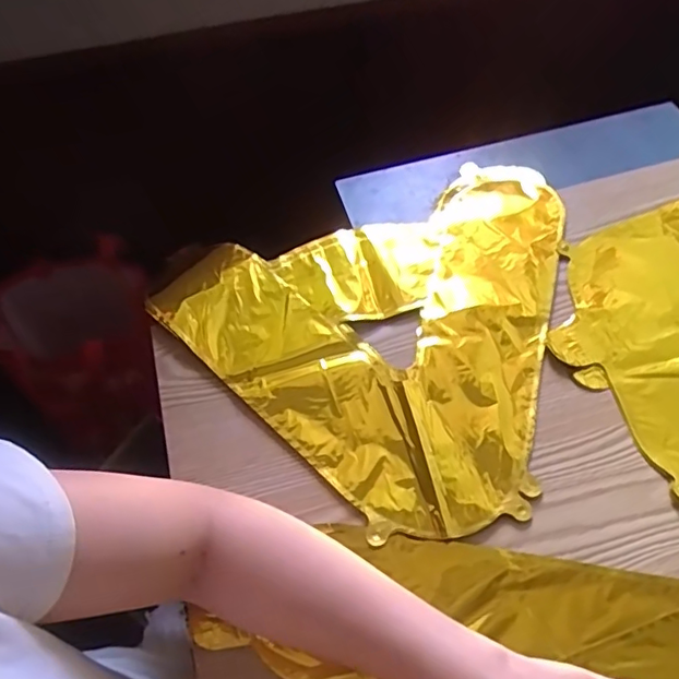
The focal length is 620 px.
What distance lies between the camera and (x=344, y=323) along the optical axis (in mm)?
545

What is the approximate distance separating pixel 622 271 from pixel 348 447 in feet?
0.983

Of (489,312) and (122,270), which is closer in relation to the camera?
(489,312)

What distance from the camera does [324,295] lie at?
22.17 inches

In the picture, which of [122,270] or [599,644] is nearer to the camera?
[599,644]

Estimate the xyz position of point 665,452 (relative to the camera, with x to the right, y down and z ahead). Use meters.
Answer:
(0.246, 0.085, 0.470)

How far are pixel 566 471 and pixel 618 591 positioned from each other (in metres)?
0.088

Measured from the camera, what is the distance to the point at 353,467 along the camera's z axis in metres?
0.476

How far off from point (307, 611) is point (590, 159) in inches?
21.35

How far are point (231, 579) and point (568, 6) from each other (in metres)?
1.015

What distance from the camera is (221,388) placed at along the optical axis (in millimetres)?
524

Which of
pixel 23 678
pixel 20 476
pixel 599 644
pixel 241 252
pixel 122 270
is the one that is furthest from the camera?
pixel 122 270

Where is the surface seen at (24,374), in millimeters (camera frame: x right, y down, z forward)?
(-538, 61, 1065)

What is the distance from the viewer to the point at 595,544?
43.8 centimetres

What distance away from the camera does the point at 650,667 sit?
39.4 cm

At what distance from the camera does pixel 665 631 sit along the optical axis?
405mm

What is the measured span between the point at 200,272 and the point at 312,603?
1.084ft

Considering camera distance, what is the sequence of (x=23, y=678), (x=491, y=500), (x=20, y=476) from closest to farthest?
(x=23, y=678)
(x=20, y=476)
(x=491, y=500)

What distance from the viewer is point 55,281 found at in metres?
1.171

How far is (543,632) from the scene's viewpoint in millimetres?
409

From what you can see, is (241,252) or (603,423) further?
(241,252)

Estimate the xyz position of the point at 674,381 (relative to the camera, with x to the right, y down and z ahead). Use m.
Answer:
(0.271, 0.034, 0.505)

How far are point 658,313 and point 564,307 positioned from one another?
0.257 feet
